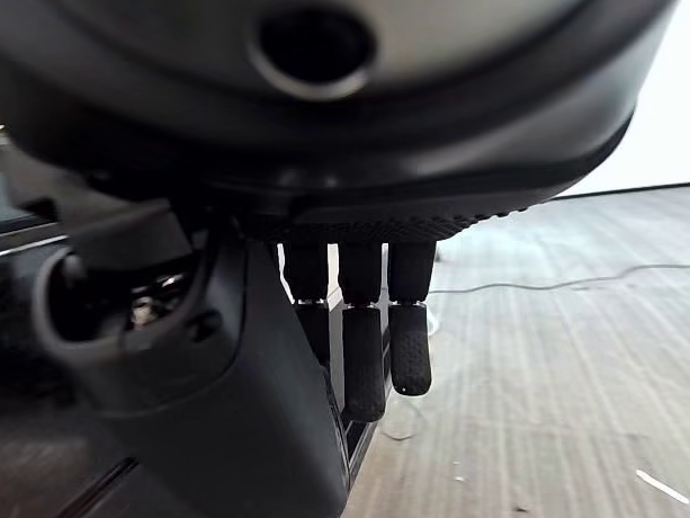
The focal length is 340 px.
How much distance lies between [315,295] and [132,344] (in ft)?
0.320

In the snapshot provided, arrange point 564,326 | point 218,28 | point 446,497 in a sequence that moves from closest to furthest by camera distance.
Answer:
point 218,28, point 446,497, point 564,326

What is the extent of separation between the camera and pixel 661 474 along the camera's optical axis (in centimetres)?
47.3

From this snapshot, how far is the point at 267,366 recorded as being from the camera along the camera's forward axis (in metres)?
0.062

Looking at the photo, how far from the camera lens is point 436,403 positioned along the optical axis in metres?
0.643

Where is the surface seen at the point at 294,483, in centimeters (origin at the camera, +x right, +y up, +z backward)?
(-1.1, -4.9, -7.2)

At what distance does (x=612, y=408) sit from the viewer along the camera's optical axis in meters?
0.584

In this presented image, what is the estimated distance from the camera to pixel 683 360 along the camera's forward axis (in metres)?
0.653

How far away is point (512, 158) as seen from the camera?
5.7 centimetres

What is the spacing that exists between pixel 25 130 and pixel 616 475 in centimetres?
71.2

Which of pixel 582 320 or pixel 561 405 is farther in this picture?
pixel 582 320

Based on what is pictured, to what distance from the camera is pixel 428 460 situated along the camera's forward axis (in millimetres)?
540

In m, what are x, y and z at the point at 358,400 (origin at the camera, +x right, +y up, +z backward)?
(0.005, -0.054, -0.128)

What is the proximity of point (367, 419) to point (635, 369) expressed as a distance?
0.782 meters

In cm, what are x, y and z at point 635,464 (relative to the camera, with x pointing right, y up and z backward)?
(43.9, -31.1, -49.4)

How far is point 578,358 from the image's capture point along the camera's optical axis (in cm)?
70.5

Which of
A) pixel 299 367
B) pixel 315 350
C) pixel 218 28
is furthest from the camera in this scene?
pixel 315 350

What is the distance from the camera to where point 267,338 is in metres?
0.063

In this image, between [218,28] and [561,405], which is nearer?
[218,28]

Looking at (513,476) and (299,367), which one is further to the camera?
(513,476)

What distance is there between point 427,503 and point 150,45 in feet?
1.960

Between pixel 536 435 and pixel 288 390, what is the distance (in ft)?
2.151

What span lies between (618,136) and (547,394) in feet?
2.348
